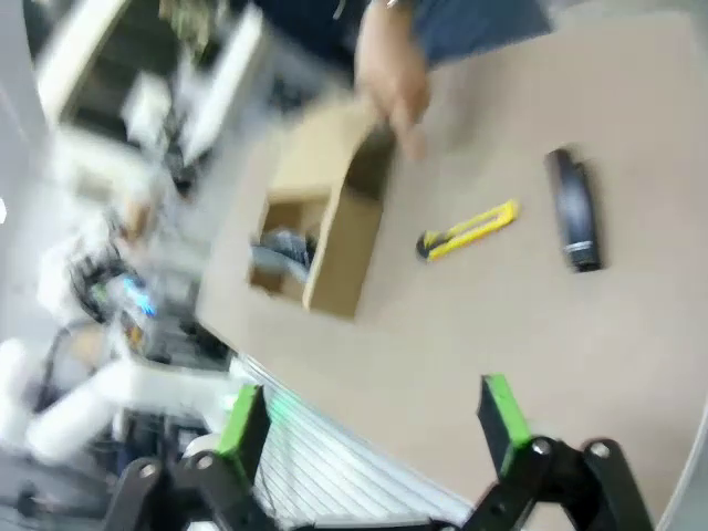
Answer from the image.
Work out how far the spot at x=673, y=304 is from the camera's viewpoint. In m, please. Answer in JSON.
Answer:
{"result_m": 0.271}
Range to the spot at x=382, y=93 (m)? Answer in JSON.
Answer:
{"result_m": 0.447}
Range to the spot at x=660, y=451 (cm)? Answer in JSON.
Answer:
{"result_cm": 24.4}
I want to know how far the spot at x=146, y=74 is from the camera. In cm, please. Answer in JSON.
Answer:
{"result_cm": 512.6}
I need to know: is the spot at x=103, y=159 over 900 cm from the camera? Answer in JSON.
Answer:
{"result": false}
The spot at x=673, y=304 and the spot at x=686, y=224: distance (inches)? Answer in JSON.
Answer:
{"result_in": 3.0}
